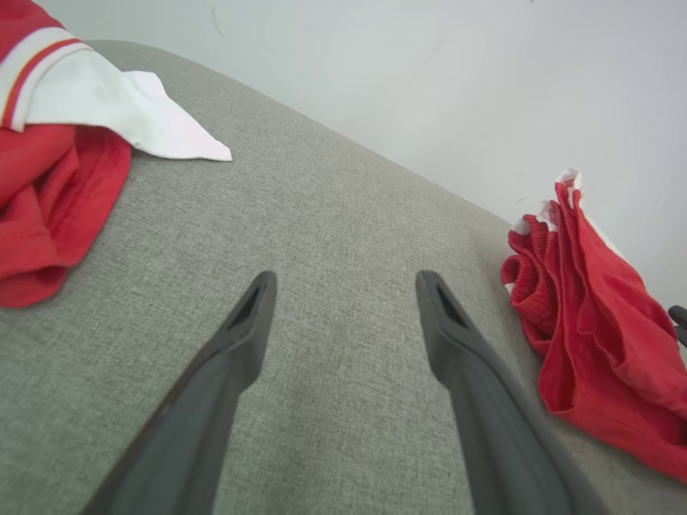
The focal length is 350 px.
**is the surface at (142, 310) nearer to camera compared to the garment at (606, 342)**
yes

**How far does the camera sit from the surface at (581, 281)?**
From the viewpoint of this photo, the surface at (581, 281) is 21.9 centimeters away.

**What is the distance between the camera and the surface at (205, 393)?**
The surface at (205, 393) is at a depth of 6.7 centimeters.

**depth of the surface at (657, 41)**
The distance from the camera to the surface at (657, 41) is 45.7 centimeters.

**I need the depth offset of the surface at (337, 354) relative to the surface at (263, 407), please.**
The offset in depth of the surface at (337, 354) relative to the surface at (263, 407) is 2.9 centimeters.

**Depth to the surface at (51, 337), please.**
From where the picture was taken, the surface at (51, 337) is about 12.1 centimeters away.

